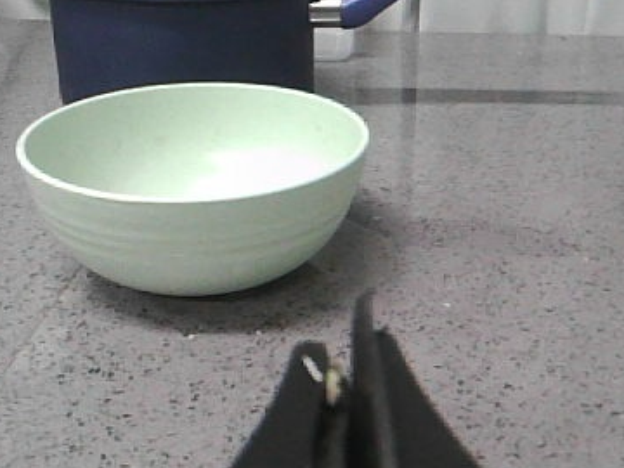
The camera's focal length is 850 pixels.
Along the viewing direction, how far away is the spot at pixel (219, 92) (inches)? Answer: I'd say 15.4 in.
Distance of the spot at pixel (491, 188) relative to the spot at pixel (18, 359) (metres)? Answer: Roughly 0.239 m in a straight line.
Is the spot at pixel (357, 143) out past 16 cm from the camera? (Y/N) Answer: Y
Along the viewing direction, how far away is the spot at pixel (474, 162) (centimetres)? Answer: Estimated at 45.7 cm.
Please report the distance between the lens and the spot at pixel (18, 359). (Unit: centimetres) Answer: About 29.4 cm.
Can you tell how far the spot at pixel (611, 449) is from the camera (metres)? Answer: I'd estimate 0.252 m.
